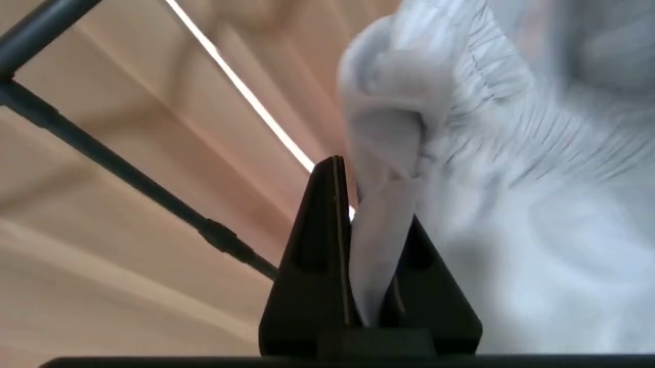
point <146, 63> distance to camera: 485mm
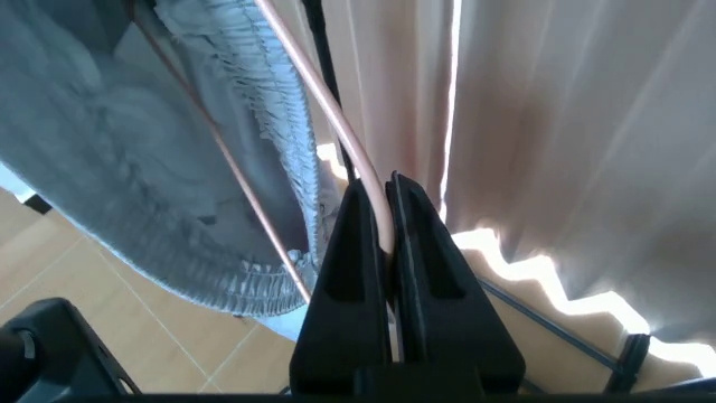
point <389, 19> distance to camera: 646mm
